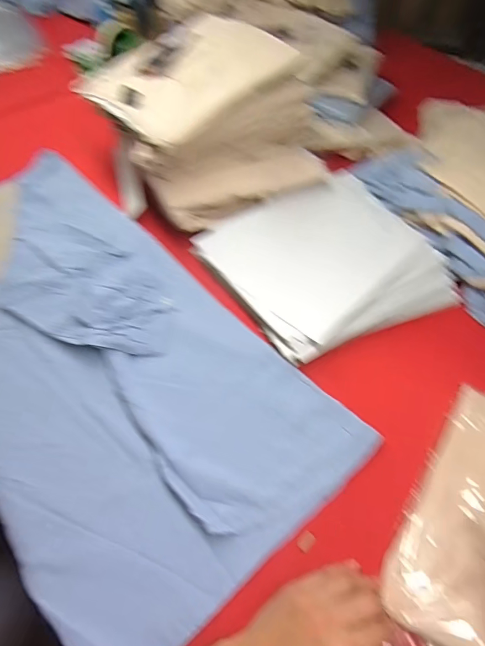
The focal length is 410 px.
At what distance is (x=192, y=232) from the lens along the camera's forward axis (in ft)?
1.89

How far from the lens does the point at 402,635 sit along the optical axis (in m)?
0.35

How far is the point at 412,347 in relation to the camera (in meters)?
0.51

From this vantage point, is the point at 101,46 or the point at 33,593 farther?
the point at 101,46

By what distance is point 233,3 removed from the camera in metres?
0.85

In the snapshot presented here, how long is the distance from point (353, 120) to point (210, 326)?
484 mm

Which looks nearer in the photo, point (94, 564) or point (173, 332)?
point (94, 564)

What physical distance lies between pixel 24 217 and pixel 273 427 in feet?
1.53

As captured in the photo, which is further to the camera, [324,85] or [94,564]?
[324,85]

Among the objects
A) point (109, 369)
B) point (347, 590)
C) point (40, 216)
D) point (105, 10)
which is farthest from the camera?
point (105, 10)

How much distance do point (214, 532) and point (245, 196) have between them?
453 millimetres

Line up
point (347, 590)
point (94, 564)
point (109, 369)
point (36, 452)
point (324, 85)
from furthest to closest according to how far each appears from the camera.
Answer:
point (324, 85)
point (109, 369)
point (36, 452)
point (94, 564)
point (347, 590)

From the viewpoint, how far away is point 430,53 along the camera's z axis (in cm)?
108.4

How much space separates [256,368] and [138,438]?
0.15 meters

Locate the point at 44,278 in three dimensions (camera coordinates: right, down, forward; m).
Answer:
(-0.264, -0.059, 0.544)

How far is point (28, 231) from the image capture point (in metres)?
0.58

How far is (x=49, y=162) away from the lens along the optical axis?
2.255ft

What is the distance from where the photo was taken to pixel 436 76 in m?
1.01

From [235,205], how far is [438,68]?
31.73 inches

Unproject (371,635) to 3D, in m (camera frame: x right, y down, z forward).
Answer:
(0.102, 0.248, 0.323)

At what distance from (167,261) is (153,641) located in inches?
16.67

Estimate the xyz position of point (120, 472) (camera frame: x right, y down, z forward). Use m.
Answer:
(-0.127, 0.155, 0.424)

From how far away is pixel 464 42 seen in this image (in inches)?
51.01
